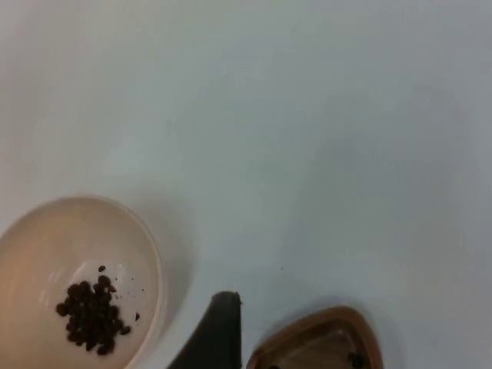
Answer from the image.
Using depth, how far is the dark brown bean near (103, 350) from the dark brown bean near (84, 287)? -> About 5.5 centimetres apart.
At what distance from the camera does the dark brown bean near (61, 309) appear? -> The depth is 39.2 centimetres.
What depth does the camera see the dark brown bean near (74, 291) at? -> 39.5 centimetres, roughly.
